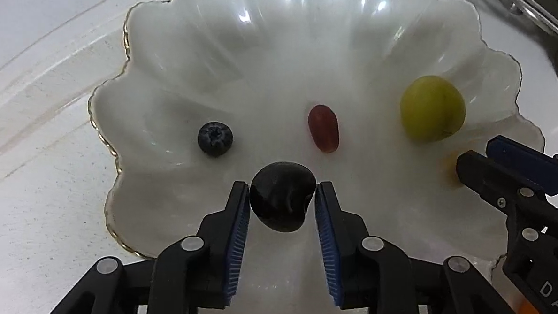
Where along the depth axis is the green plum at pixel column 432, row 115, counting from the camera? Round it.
About 17 cm.

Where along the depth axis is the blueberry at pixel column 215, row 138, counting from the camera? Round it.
About 17 cm.

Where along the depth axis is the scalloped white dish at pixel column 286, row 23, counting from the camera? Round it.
About 23 cm.

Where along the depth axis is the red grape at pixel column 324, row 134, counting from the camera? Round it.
About 18 cm.

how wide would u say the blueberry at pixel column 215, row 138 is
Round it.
About 2 cm.

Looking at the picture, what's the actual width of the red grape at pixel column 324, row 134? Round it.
About 2 cm.

